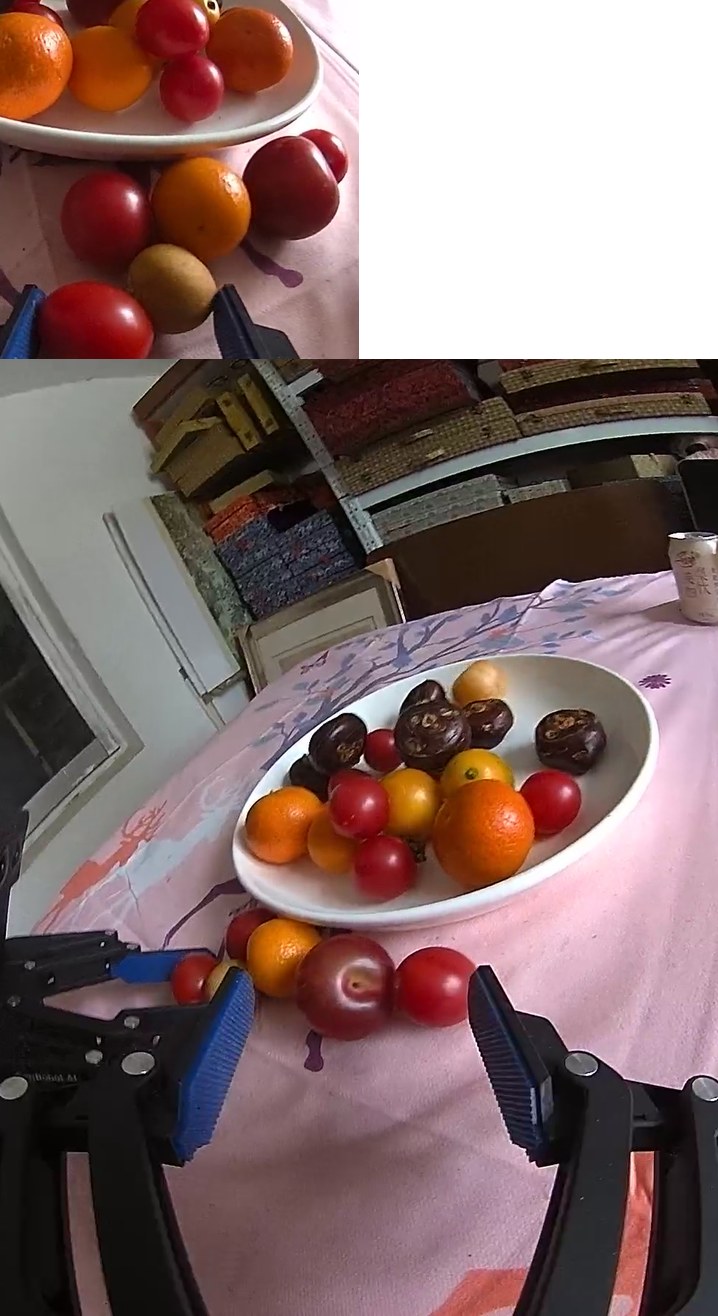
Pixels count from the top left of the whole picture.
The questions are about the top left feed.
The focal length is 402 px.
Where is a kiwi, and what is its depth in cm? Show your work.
Pixel: (170, 288)
Edges: (147, 247), (198, 325)
Apparent size = √((198 − 147)² + (325 − 247)²) = 93 px
Actual size ≈ 2.9 cm
Depth = focal length × actual size / apparent size = 402 × 2.9 / 93 = 12.5 cm
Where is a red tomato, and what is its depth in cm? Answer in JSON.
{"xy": [95, 330], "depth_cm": 10.1}
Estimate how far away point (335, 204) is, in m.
0.141
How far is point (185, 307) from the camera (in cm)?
11.5
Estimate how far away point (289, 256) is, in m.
0.156
